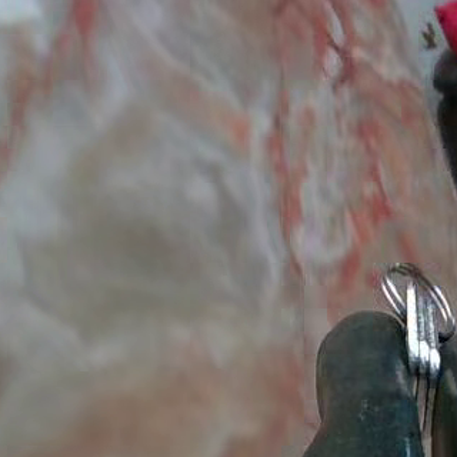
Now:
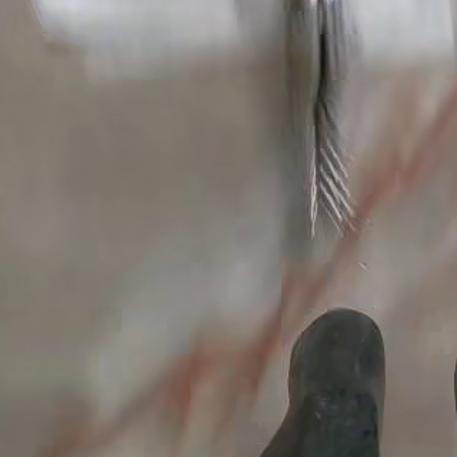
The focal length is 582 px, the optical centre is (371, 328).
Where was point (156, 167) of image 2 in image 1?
out of view
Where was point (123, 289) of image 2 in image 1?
out of view
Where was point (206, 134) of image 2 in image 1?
out of view
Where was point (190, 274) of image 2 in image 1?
out of view
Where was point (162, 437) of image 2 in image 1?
out of view
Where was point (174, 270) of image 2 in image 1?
out of view
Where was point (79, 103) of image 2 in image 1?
out of view
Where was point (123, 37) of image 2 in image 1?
out of view
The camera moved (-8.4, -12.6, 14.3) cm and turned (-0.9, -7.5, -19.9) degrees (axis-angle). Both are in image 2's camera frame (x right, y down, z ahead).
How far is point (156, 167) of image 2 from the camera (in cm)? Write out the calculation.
Match in image 1: out of view, so can't triangulate
Depth by eye ≈ 10.9 cm
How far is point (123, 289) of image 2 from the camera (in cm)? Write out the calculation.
Match in image 1: out of view, so can't triangulate
Depth by eye ≈ 11.2 cm
